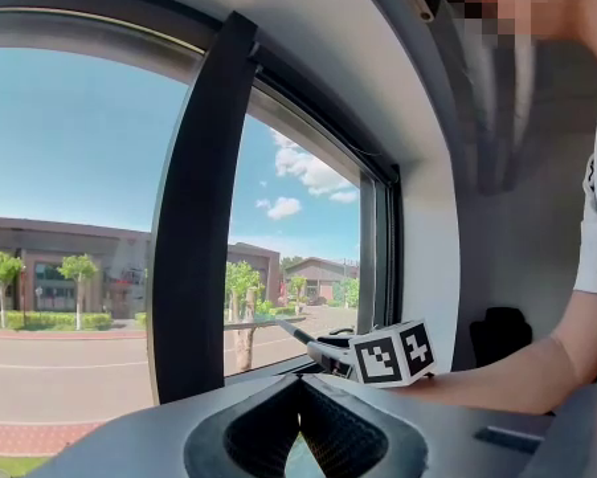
**In this photo, does point 183,174 lie less than 60 centimetres from the point the shot was taken from? Write 1 for yes and 0 for no.**
1

**Give the depth of point 376,156 relative to the camera. Use a full sentence.**
The scene depth at point 376,156 is 79.6 centimetres.

**depth from camera for point 360,338
Use a full sentence.**
The camera sees point 360,338 at a depth of 21.4 centimetres.

**does the camera sit more than 70 centimetres from point 250,172
Write 1 for yes and 0 for no.**
0

**Of point 452,397 and point 412,241, which is a longer way from the camera? Use a full sentence.**
Depth comparison of point 452,397 and point 412,241: the farther is point 412,241.

**Q: distance between point 360,338 and point 376,156? Use a full sentence.**
Measured point to point, point 360,338 and point 376,156 are 78.3 centimetres apart.

**In this picture, how far from the camera is point 140,148? Use a full sentence.**
The image puts point 140,148 at a depth of 28.7 centimetres.

